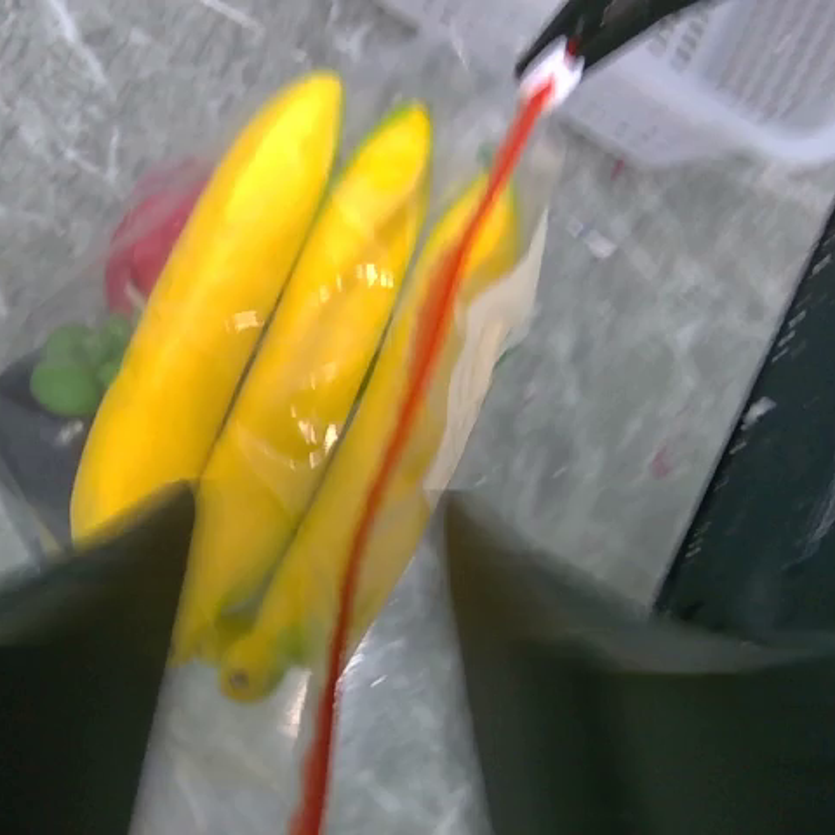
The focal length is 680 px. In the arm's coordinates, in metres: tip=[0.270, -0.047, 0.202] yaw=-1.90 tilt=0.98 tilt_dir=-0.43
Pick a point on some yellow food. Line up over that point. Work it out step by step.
Yellow food: at (159, 421)
Spot straight below the gripper: (305, 499)
Offset right in the image ≈ -0.039 m
Offset up in the image ≈ 0.021 m
Image right, in the arm's axes = (cos(yaw), sin(yaw)) = (cos(-1.90), sin(-1.90)) = (-0.323, -0.946)
Image up, in the arm's axes = (-sin(yaw), cos(yaw)) = (0.946, -0.323)
Move = offset right · image right + offset up · image up = -0.039 · (-0.323, -0.946) + 0.021 · (0.946, -0.323) = (0.032, 0.030) m
Goal = tip + move = (0.270, -0.047) + (0.032, 0.030) = (0.302, -0.017) m
Distance to move = √(0.032² + 0.030²) = 0.044 m
Lined up before the move (within 0.02 m)? 0.044 ≥ 0.02, so no
